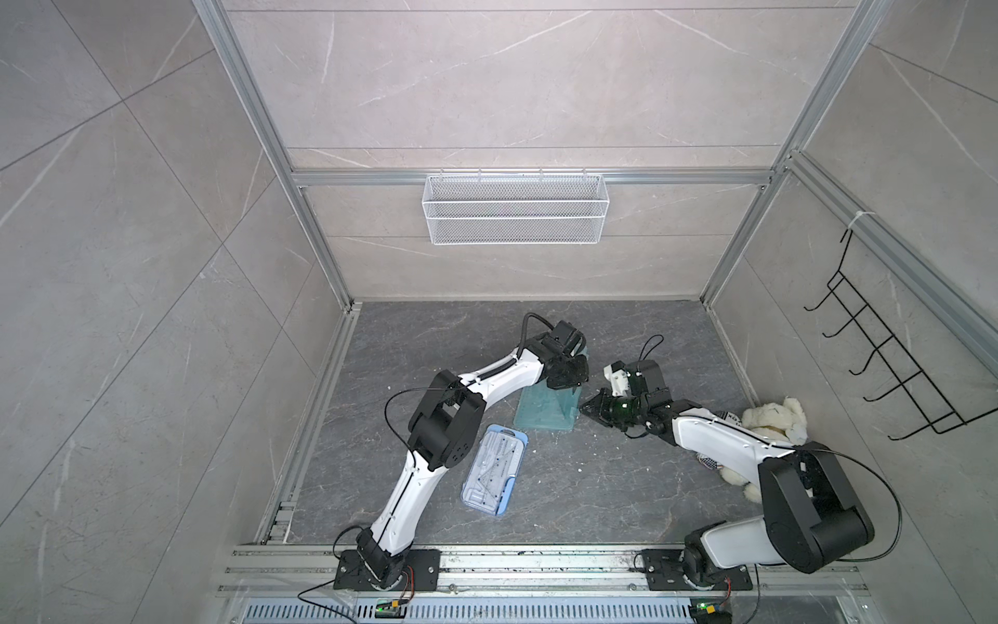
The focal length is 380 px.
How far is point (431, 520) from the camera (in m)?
0.814
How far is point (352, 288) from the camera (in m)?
1.249
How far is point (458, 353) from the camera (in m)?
1.100
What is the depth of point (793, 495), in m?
0.439
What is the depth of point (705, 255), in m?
1.142
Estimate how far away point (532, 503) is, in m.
0.835
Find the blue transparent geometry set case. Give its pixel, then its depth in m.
(488, 484), 0.843 m
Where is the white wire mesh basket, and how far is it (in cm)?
(542, 215), 90.2 cm
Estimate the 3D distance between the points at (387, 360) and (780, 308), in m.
1.064
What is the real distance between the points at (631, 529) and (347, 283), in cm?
106.3
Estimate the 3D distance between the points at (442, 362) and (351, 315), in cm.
38.1
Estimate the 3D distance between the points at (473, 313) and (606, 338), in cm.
41.7
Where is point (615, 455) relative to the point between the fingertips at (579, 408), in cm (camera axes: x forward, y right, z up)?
1.0, 8.8, -11.4
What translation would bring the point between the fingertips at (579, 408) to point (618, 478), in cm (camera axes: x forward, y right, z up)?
-2.4, 8.4, -15.5
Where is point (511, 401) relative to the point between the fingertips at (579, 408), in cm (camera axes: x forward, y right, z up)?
10.1, -16.1, -0.1
